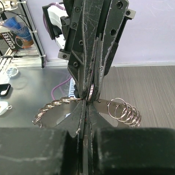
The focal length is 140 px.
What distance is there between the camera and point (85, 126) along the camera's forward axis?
4.04 inches

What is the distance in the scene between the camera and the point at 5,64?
85.5 centimetres

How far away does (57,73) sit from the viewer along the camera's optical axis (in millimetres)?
775

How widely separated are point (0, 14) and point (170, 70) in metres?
0.820

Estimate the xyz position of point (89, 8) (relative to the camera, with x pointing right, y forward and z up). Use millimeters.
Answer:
(2, 155, 86)

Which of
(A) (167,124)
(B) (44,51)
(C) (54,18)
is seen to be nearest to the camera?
(C) (54,18)

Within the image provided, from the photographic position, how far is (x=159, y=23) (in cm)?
66.6

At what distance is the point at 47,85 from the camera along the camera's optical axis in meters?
0.727

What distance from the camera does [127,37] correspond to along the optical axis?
2.394 feet

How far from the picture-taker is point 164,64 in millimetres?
768

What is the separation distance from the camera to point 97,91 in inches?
5.44

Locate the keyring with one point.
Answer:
[92,89]

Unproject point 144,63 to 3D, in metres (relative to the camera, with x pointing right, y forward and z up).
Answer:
(0.325, 0.807, 0.138)

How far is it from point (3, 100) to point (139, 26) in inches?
29.23

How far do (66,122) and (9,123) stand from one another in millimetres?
618

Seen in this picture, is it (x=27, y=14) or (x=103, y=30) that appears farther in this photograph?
(x=27, y=14)

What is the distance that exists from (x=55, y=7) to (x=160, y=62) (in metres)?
0.633

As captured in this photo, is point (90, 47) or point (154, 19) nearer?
point (90, 47)
